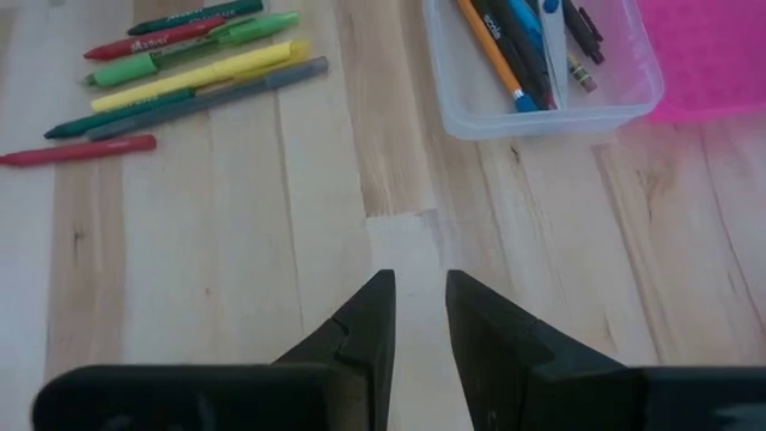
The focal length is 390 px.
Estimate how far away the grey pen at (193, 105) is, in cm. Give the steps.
True size ≈ 15.1 cm
Edge pixels: (90, 138), (328, 63)
Apparent size = √((328 − 90)² + (138 − 63)²) = 250 px
Distance = focal length × true size ÷ apparent size = 390 × 15.1 ÷ 250 = 23.6 cm
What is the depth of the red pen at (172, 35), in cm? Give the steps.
True size ≈ 8.8 cm
Edge pixels: (85, 57), (223, 23)
Apparent size = √((223 − 85)² + (57 − 23)²) = 142 px
Distance = focal length × true size ÷ apparent size = 390 × 8.8 ÷ 142 = 24.2 cm
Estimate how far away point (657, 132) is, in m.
0.263
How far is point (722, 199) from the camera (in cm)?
25.4
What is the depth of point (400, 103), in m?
0.254
